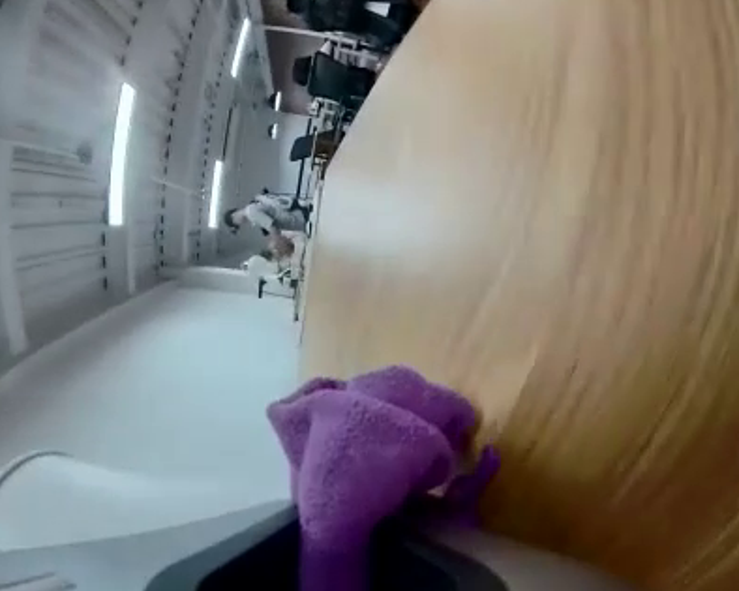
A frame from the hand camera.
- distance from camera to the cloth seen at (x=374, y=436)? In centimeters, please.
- Around 8.0 centimetres.
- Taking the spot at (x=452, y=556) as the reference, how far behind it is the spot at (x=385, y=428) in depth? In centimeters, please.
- 2.8 centimetres behind.
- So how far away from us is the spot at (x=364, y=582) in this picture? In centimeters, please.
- Roughly 6.3 centimetres.
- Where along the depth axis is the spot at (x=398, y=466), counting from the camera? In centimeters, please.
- Somewhere near 7.7 centimetres.
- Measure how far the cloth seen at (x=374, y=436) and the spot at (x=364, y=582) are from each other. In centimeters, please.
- ~5.3 centimetres
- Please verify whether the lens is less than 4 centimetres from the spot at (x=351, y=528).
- no
